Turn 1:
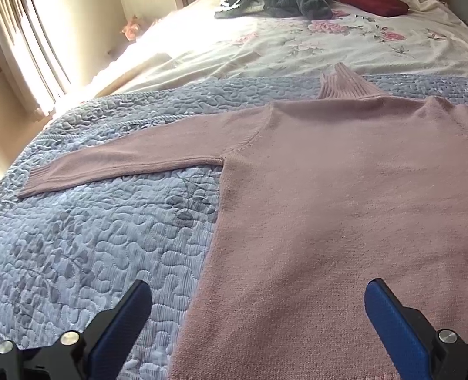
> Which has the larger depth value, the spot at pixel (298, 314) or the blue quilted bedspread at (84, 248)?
The blue quilted bedspread at (84, 248) is deeper.
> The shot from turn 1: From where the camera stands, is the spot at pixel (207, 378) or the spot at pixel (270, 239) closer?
Looks like the spot at pixel (207, 378).
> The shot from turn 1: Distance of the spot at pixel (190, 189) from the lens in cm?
About 37cm from the camera.
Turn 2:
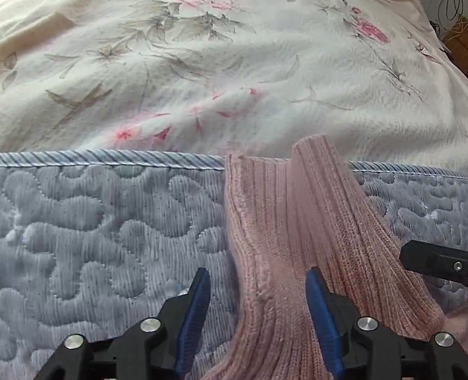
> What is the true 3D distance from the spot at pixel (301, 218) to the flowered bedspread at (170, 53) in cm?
Straight line: 17cm.
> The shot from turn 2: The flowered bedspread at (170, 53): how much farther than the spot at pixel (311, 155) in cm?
Depth difference is 6cm.
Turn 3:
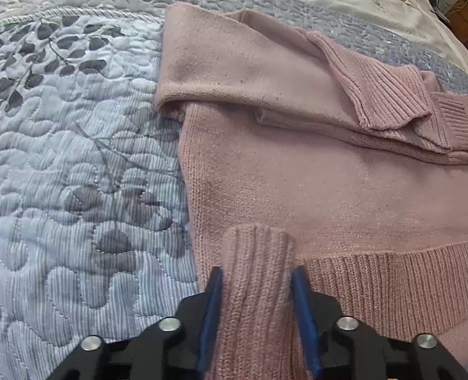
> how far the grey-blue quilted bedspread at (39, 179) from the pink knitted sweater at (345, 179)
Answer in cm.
22cm or so.
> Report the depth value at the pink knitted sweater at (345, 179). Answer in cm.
20cm, roughly.
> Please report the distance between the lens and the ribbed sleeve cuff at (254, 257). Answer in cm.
The depth is 13cm.
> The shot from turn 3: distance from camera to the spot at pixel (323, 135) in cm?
About 22cm from the camera.
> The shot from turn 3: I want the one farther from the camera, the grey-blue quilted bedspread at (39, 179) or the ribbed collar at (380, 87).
It would be the ribbed collar.
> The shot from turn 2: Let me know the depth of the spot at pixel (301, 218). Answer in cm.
Looks like 15cm.
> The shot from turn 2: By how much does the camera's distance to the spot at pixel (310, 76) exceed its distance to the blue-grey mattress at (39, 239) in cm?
The spot at pixel (310, 76) is 14cm farther back.
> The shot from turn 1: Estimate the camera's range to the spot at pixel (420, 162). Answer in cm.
The camera is 32cm from the spot at pixel (420, 162).
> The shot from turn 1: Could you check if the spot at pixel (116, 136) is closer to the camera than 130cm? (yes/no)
yes
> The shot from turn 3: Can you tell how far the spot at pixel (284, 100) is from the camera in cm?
The depth is 21cm.
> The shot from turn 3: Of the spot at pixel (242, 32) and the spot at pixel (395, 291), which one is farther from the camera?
The spot at pixel (242, 32) lies farther out.
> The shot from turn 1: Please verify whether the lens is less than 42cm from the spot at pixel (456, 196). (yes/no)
yes
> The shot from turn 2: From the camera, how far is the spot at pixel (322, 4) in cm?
It's roughly 38cm from the lens.
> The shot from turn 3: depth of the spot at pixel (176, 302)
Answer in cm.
Approximately 13cm.
